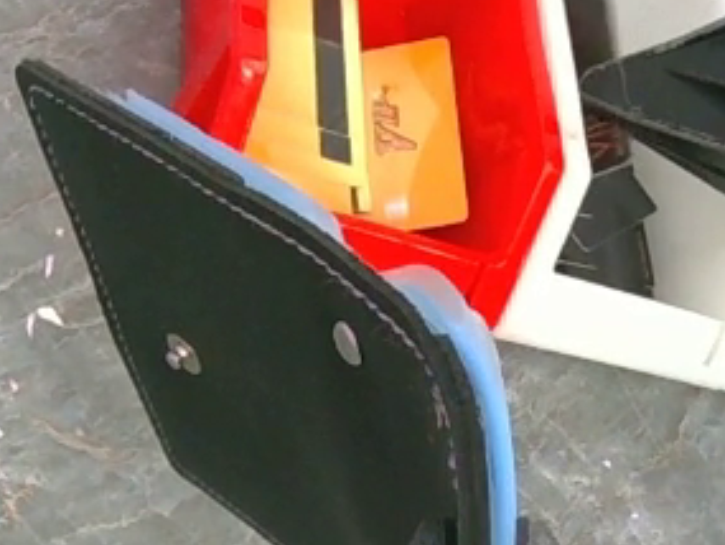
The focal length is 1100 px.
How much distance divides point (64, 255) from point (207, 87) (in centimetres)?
6.9

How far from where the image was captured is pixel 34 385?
0.338 metres

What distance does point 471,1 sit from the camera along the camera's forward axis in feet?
1.464

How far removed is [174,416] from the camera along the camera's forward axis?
0.190 metres

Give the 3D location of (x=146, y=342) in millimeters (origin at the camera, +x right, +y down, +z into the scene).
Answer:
(-34, 12, 184)

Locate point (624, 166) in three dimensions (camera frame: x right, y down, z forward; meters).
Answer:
(0.123, -0.049, 0.514)

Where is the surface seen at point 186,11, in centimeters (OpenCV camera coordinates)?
(-6.3, -9.5, 43.5)

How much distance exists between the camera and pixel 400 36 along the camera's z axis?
0.474 m

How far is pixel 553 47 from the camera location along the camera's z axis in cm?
41.2

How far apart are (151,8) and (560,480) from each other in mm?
234

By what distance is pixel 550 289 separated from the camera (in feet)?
1.315

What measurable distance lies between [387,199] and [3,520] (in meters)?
0.179

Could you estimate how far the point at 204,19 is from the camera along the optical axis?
1.348 ft

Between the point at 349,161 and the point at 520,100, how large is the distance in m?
0.066

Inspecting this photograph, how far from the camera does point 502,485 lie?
0.120m

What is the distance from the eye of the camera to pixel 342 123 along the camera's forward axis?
0.420 meters
